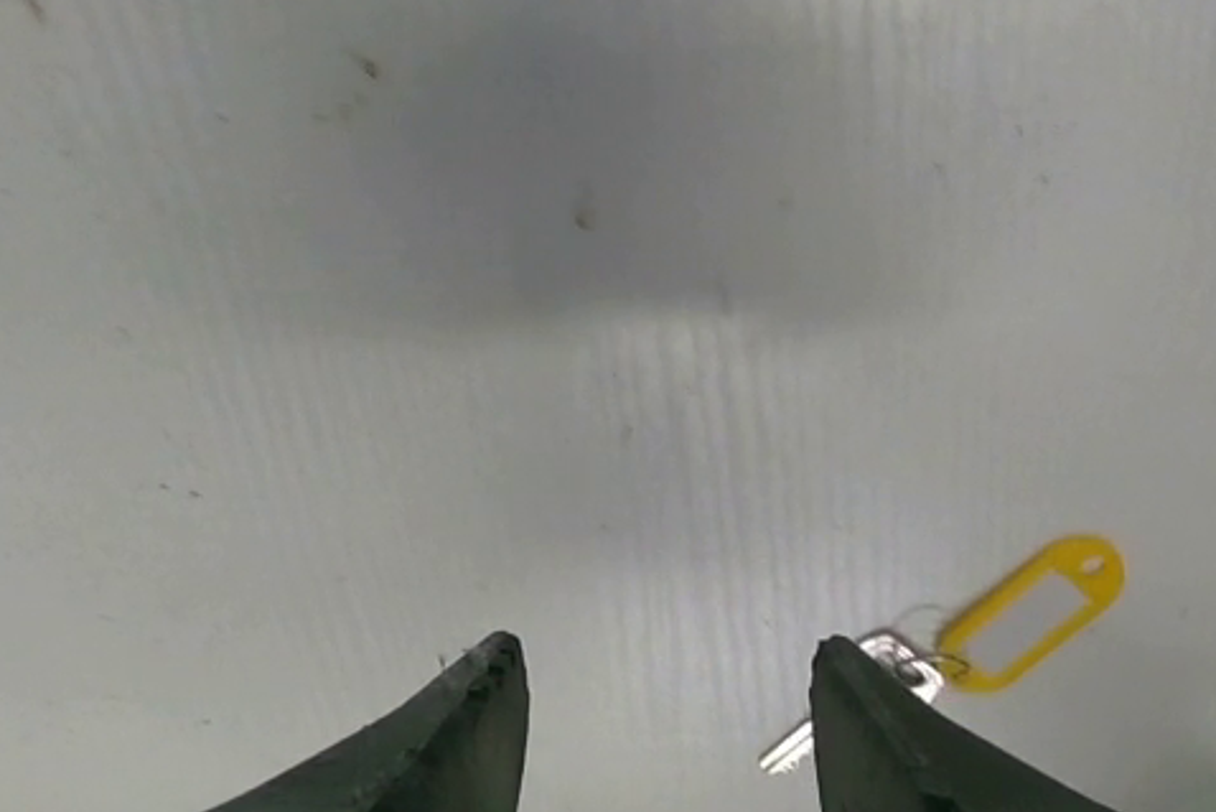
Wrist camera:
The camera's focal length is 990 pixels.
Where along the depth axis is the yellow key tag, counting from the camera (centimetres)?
Roughly 22.6cm.
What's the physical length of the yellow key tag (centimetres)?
Roughly 4.8cm.
